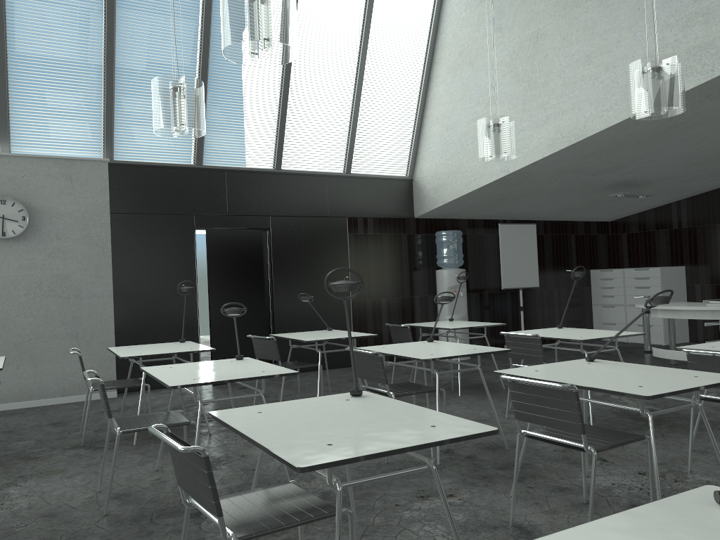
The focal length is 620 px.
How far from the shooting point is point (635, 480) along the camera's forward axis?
3404mm

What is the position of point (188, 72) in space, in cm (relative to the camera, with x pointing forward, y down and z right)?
(697, -220, -192)

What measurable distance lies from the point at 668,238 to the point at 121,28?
8262 millimetres

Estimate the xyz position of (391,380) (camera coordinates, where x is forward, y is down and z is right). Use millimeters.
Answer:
(7054, 1245, 354)

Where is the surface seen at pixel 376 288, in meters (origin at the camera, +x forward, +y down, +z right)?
(8.41, 0.25, 0.22)

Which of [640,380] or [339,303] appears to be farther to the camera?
[339,303]

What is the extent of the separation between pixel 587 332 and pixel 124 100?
529 centimetres

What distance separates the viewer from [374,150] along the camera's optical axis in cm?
838

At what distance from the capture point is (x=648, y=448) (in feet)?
9.14

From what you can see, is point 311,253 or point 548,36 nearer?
point 548,36

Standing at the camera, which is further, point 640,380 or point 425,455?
point 425,455

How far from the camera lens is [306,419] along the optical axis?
2.25 m

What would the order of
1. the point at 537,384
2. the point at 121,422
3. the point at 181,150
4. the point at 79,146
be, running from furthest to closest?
the point at 181,150 > the point at 79,146 > the point at 121,422 > the point at 537,384

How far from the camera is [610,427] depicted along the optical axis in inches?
180

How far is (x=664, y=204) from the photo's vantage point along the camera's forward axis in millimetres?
9766

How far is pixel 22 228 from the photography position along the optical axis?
20.2 ft

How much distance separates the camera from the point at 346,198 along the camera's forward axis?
825cm

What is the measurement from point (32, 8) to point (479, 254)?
6.35 meters

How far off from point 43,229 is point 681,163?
7205 millimetres

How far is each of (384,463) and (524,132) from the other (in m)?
4.35

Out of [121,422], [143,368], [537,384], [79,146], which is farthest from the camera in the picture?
[79,146]

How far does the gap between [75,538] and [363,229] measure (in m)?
5.88

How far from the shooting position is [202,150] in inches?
287
